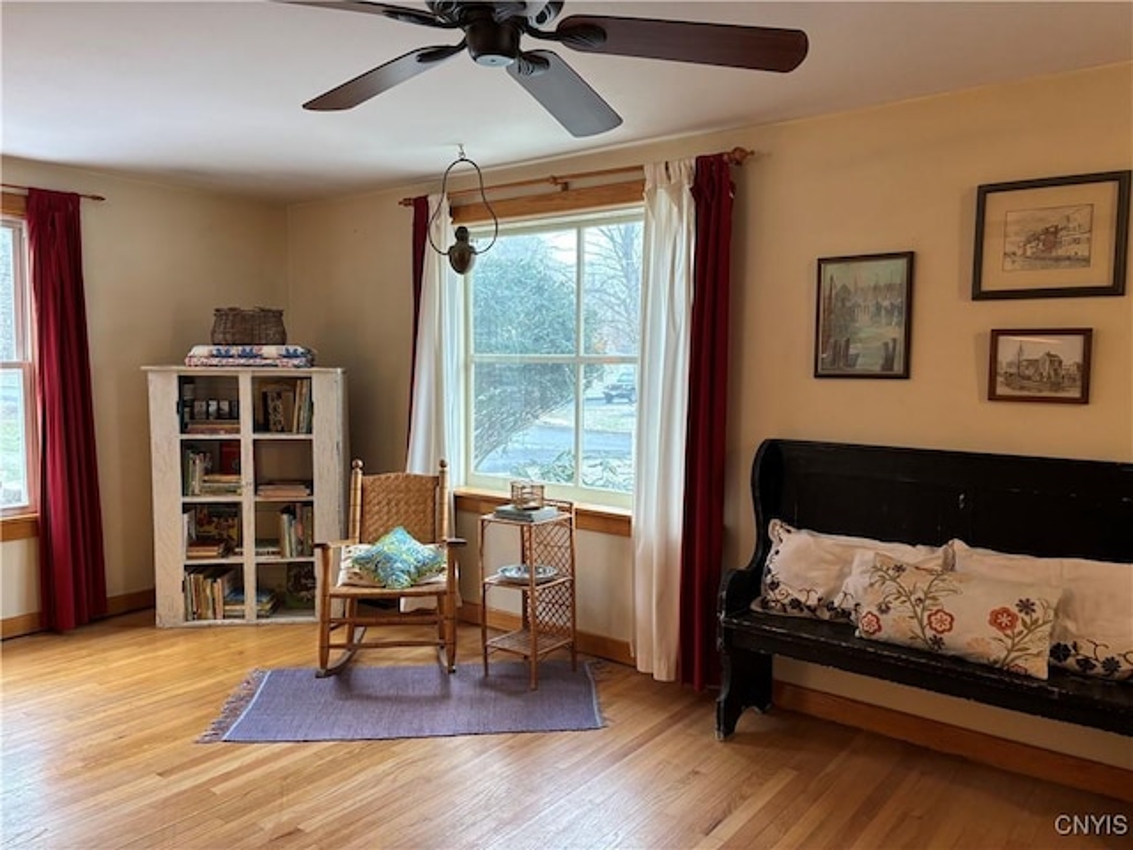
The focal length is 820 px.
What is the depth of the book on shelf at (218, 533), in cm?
456.2
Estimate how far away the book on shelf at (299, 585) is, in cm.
467.2
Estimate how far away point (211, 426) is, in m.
4.391
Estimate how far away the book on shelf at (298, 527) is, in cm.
450.0
